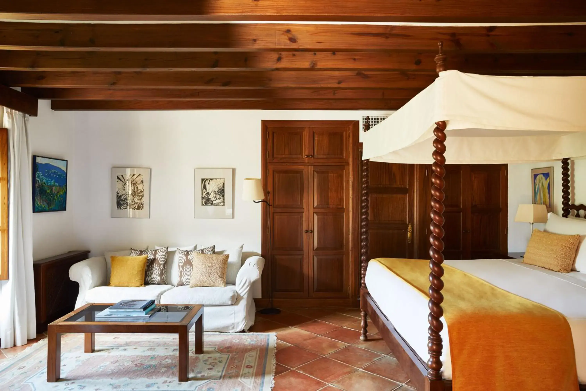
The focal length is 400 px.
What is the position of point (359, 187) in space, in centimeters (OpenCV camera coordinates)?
(89, -10, 544)

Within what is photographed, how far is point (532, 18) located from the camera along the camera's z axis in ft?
7.82

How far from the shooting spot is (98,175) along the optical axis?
17.8 feet

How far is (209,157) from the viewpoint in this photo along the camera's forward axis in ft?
17.9

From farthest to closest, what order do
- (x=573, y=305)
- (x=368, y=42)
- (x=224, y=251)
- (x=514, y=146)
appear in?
(x=224, y=251), (x=514, y=146), (x=368, y=42), (x=573, y=305)

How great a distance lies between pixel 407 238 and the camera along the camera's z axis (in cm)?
550

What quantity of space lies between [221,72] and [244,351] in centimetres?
276

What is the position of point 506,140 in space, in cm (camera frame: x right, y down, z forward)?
(207, -53, 393)

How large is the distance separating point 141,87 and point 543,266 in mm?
4291

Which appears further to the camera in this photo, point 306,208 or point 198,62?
point 306,208

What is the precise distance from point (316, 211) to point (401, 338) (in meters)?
2.72

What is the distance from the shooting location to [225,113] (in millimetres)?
5438

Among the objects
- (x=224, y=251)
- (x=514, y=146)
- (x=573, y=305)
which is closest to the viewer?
(x=573, y=305)

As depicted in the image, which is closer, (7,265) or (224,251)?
(7,265)

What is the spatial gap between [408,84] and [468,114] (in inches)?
85.6

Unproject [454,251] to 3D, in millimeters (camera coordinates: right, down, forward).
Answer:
(2225, 778, 5586)

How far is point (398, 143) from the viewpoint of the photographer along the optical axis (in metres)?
2.88

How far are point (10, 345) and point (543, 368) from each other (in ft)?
15.0

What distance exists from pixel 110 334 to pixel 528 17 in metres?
4.73

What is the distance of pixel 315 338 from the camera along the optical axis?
4301 millimetres

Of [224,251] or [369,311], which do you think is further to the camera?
[224,251]

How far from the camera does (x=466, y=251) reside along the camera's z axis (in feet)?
18.4

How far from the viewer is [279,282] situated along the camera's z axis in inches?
215
